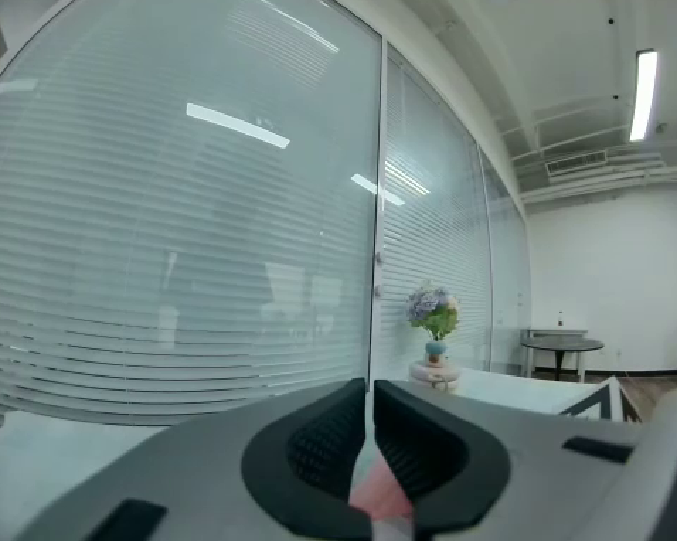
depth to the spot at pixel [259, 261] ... 426 mm
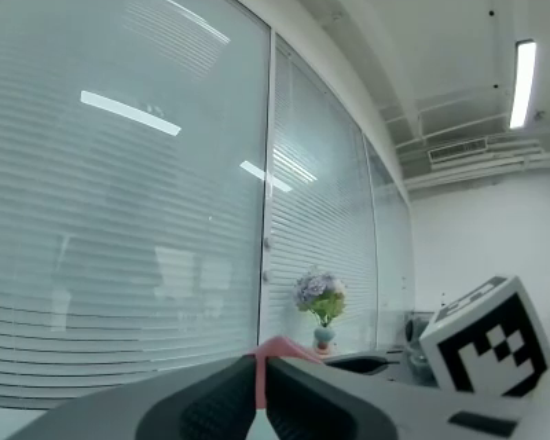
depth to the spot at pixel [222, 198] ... 524 mm
